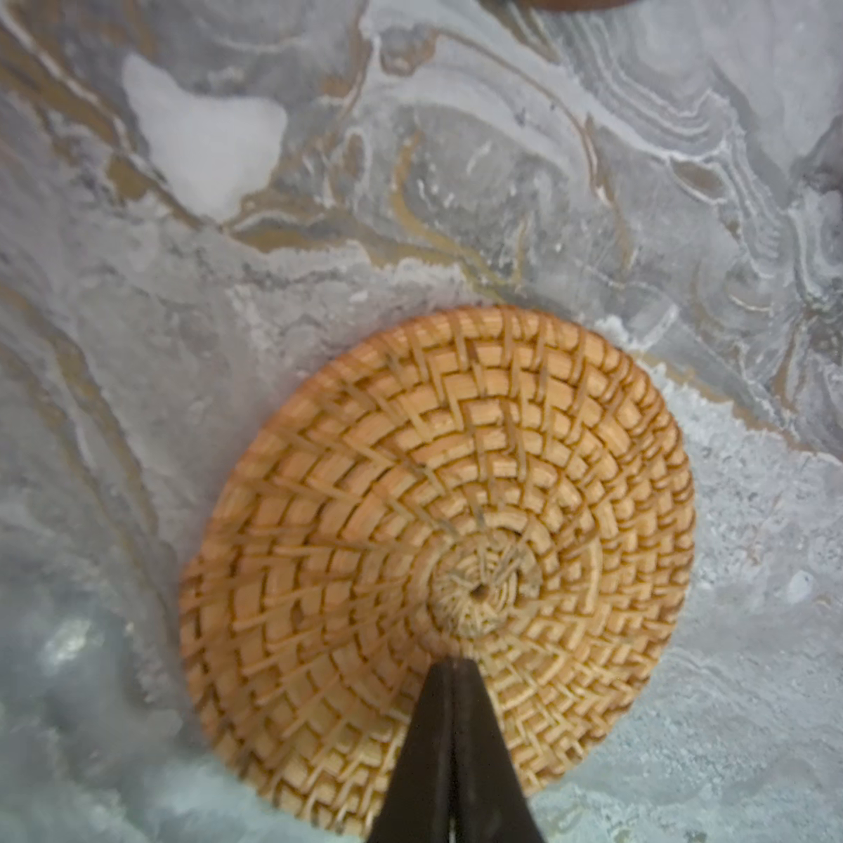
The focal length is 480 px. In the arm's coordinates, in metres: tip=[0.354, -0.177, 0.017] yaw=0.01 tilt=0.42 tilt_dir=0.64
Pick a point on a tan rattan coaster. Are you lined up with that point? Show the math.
Tan rattan coaster: at (456, 504)
Going straight down, the gripper lands at: (437, 658)
Offset right in the picture: about 0.002 m
Offset up in the picture: about 0.034 m
Picture right, in the arm's axes = (cos(yaw), sin(yaw)) = (cos(0.01), sin(0.01)) = (1.000, 0.010)
Picture up, in the arm's axes = (-sin(yaw), cos(yaw)) = (-0.010, 1.000)
Move = offset right * picture right + offset up * picture up = 0.002 * (1.000, 0.010) + 0.034 * (-0.010, 1.000) = (0.002, 0.034) m
Target = tip + move = (0.354, -0.177) + (0.002, 0.034) = (0.356, -0.143) m
Distance to move = sqrt(0.002^2 + 0.034^2) = 0.034 m
Lined up (within 0.02 m)? 0.034 >= 0.02, so no
